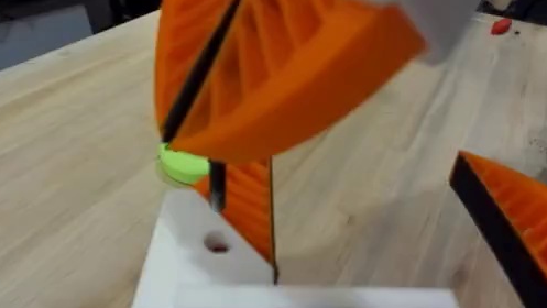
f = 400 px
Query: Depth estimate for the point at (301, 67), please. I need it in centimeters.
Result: approximately 8.9 centimeters
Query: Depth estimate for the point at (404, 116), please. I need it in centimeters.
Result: approximately 53.3 centimeters
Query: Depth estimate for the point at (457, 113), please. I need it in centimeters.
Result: approximately 54.5 centimeters
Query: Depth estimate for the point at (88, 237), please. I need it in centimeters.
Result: approximately 35.4 centimeters
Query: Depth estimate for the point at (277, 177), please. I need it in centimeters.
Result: approximately 42.5 centimeters
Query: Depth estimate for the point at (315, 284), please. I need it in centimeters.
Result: approximately 33.0 centimeters
